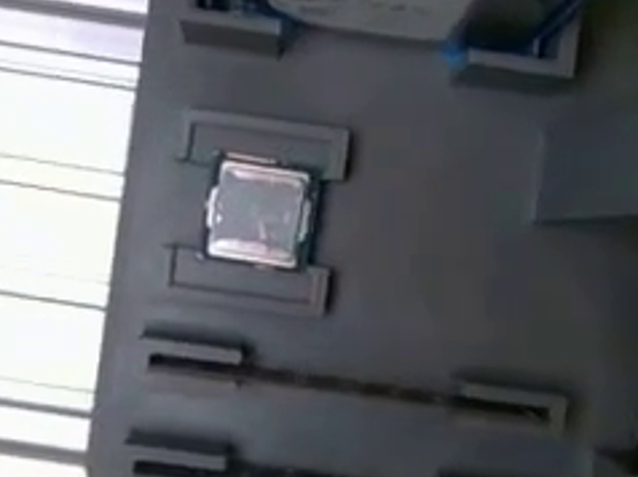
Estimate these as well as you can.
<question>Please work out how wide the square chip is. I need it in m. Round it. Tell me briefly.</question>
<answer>The square chip measures 0.04 m across.</answer>
